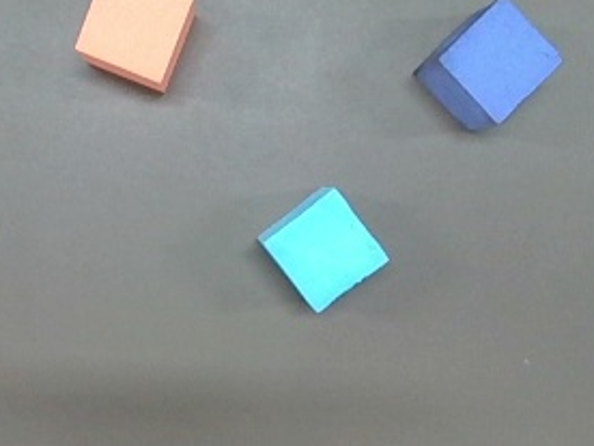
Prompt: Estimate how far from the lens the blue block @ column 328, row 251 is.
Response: 54.8 cm

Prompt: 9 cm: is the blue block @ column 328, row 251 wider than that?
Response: no

